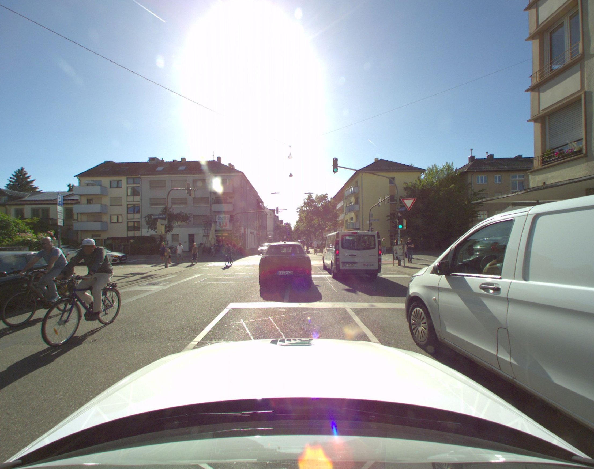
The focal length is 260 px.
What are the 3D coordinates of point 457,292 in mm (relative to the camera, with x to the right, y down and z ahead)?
(1812, 658, 3014)

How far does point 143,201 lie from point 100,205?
240 inches

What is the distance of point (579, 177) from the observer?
21.7ft

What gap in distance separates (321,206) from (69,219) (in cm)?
4223

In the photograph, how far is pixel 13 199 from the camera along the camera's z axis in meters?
41.0

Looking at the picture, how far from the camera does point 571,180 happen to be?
6.77 m

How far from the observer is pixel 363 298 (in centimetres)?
693

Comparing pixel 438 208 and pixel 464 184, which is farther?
pixel 464 184

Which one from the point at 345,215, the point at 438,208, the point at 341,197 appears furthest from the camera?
the point at 341,197

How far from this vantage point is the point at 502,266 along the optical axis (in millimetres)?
2503

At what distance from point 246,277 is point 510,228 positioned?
10.0 m

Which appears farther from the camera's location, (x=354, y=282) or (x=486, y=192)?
(x=486, y=192)

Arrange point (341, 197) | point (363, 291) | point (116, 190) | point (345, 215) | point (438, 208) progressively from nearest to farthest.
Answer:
point (363, 291)
point (438, 208)
point (116, 190)
point (345, 215)
point (341, 197)

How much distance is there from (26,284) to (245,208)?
3867 cm

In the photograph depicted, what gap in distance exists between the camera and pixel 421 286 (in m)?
3.79

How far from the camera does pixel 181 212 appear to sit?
35.0 meters

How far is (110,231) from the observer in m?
39.9

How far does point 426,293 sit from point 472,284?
34.2 inches

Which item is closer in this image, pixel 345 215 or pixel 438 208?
pixel 438 208

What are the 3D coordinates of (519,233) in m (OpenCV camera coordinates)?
(1.96, -0.01, 2.38)

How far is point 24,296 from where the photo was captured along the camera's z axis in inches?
199

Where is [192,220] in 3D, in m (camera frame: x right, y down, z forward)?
(-16.45, -2.14, 40.19)

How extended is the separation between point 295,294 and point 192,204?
37.0m
